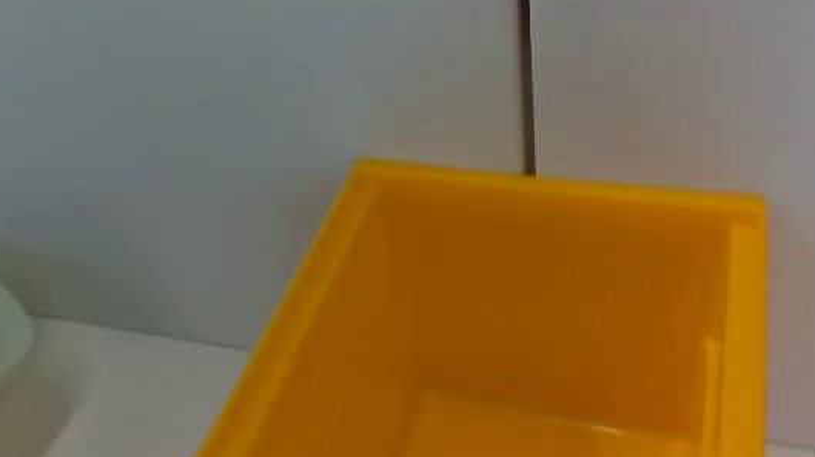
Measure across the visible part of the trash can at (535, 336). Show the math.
Actual span: about 14.4 cm
Edge pixels: (262, 336), (766, 336)
Span in the image = 766 - 262 = 504 px
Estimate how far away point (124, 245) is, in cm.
42.5
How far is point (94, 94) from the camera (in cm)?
37.3
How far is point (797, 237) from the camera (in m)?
0.311
